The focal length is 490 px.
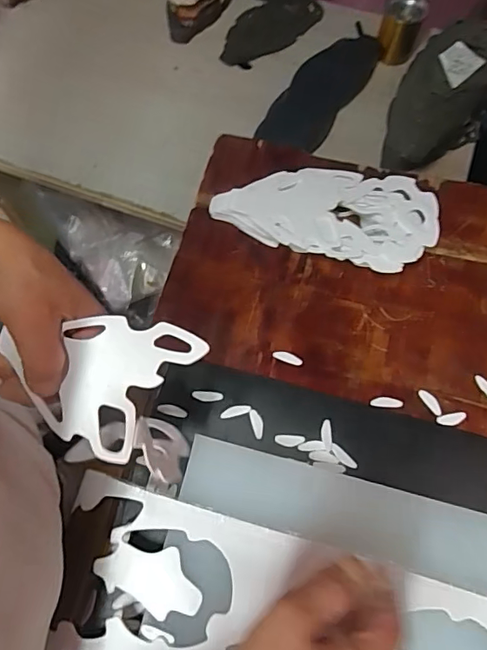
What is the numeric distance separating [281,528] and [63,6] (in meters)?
1.044

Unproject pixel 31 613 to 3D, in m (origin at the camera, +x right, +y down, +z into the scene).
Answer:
(-0.152, 0.204, 0.362)

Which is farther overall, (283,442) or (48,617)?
(283,442)

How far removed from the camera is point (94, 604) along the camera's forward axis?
1.524ft

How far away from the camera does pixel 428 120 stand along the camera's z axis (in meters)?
0.681

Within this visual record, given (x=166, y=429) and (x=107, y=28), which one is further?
(x=107, y=28)

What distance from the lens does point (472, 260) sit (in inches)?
23.35

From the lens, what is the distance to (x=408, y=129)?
0.702 m

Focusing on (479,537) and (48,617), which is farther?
(479,537)

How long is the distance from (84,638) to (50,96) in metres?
0.858

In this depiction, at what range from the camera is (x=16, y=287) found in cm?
34.2

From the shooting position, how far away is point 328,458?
0.511 metres

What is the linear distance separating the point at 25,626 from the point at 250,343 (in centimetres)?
32.1

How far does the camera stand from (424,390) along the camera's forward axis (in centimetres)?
53.8

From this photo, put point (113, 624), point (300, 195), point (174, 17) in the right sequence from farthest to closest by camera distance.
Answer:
point (174, 17) → point (300, 195) → point (113, 624)

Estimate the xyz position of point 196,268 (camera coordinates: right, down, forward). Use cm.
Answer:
(-5.6, -7.0, 58.6)

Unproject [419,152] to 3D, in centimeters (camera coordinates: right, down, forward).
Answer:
(26.2, -26.0, 72.8)

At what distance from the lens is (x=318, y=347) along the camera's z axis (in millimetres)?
555

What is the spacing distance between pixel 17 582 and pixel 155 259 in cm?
87.1

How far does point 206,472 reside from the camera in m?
0.480

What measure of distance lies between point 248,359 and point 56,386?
248 mm

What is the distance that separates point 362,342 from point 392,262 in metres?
0.095

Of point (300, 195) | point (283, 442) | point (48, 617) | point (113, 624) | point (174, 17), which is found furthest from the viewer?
point (174, 17)
